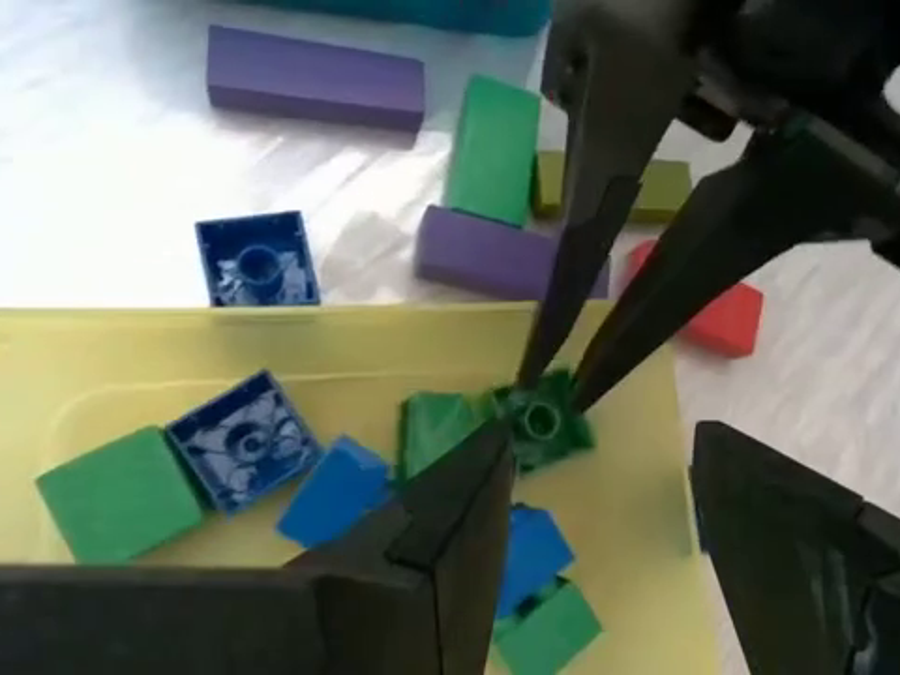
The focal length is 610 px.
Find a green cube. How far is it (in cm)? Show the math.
Position in the image: (107, 492)
Opposite edges: (96, 449), (147, 551)
Size in the image = sqrt((147 - 96)^2 + (551 - 449)^2) = 114 px
Real size: about 3.0 cm
Distance from the camera = focal length * real size / size in the image = 610 * 3.0 / 114 = 16.1 cm
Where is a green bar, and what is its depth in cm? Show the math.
Position in the image: (490, 150)
Opposite edges: (455, 140), (534, 158)
Size in the image = sqrt((534 - 455)^2 + (158 - 140)^2) = 81 px
Real size: about 3.2 cm
Distance from the camera = focal length * real size / size in the image = 610 * 3.2 / 81 = 24.1 cm
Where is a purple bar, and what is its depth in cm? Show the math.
Position in the image: (314, 77)
Opposite edges: (209, 66), (424, 97)
Size in the image = sqrt((424 - 209)^2 + (97 - 66)^2) = 217 px
Real size: about 7.4 cm
Distance from the camera = focal length * real size / size in the image = 610 * 7.4 / 217 = 20.8 cm
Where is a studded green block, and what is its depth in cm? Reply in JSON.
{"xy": [561, 435], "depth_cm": 21.1}
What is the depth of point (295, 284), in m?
0.196
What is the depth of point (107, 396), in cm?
18.7
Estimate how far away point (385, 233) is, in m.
0.230
